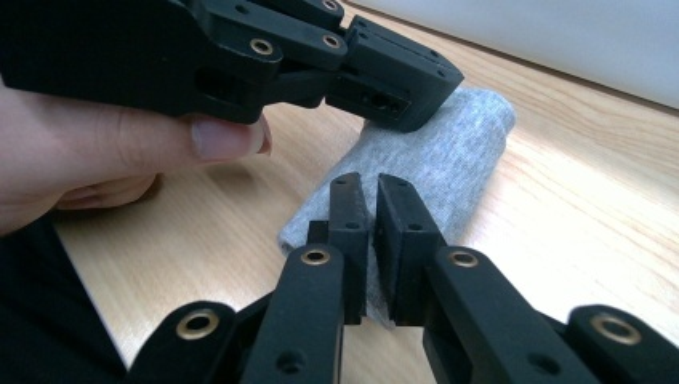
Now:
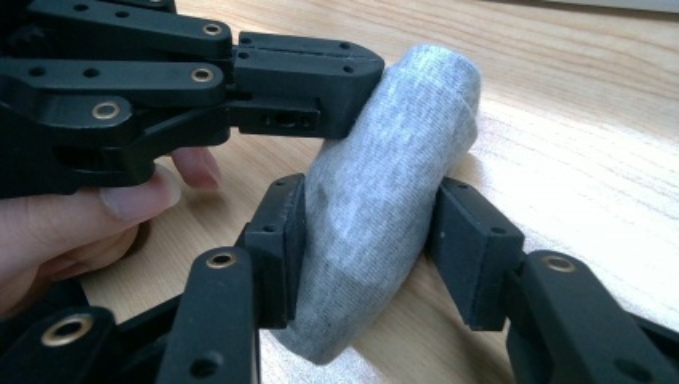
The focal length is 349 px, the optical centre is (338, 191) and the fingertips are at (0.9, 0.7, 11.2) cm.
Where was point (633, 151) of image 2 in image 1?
[562, 166]
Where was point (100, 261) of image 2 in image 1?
[114, 199]
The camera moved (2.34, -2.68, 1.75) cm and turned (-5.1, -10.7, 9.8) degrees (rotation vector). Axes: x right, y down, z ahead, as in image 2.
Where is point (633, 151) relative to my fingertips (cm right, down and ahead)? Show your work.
Match in image 1: (562, 166)
Lens distortion: small
Corrected for the turn = (562, 166) rotated by (5.1, 10.7, -9.8) degrees = (660, 77)
Parallax in y = 77 - 151 = -74 px
Pixels from centre = 77 - 191 = -114 px
Depth = (focal length * move down - pixels from centre * move ahead) / parallax = (349 * (-2.68) - (-114) * 1.75) / (-74) = (-935.32 - (-199.5)) / (-74) = -735.82 / (-74) = 9.9 cm
Right of the camera = (x - centre x) * depth / focal length = (633 - 338) * 9.9 / 349 = 8.4 cm
Down from the camera = (y - centre y) * depth / focal length = (151 - 191) * 9.9 / 349 = -1.1 cm
Offset = (right, down, depth) - fingertips = (8.4, -1.1, 9.9) - (0.9, 0.7, 11.2) = (7.5, -1.8, -1.3) cm
Is that point where the fingertips would close? no
